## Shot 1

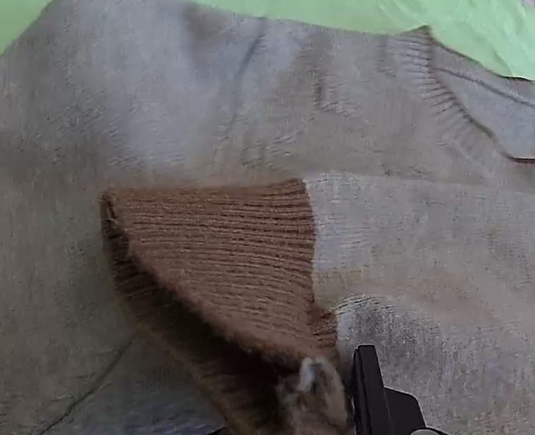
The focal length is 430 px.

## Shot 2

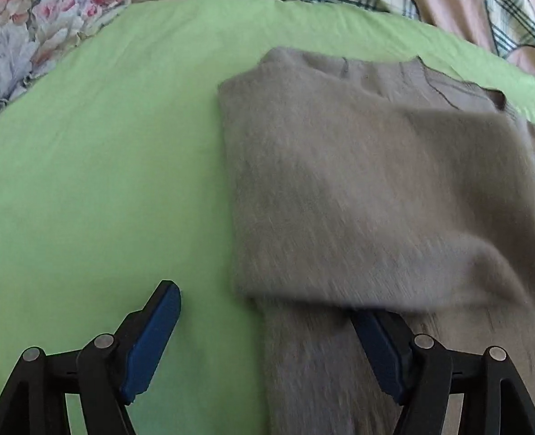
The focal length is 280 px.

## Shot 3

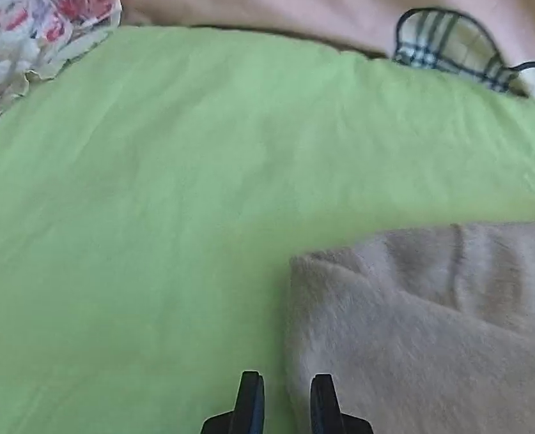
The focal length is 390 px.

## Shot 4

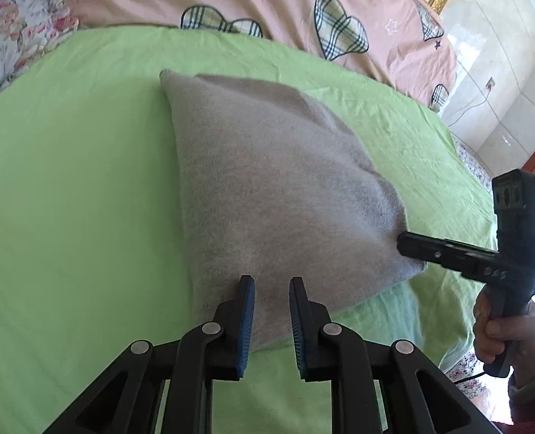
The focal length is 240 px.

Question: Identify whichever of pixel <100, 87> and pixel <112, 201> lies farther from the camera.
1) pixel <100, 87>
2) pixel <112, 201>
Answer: 1)

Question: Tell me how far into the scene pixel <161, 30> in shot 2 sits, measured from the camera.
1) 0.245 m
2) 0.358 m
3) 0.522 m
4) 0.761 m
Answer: 1)

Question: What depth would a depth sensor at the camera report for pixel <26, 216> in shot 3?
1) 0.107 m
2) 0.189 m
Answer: 2)

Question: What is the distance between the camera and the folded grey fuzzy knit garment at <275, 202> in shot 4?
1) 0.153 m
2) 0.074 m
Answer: 1)

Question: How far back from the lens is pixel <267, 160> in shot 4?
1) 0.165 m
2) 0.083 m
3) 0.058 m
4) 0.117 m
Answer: 1)

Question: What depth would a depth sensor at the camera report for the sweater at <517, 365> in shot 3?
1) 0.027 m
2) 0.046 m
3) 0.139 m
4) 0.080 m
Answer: 3)

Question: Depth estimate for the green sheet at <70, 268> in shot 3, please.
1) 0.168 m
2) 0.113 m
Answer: 1)

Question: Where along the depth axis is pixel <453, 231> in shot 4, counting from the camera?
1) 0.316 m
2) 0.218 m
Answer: 1)

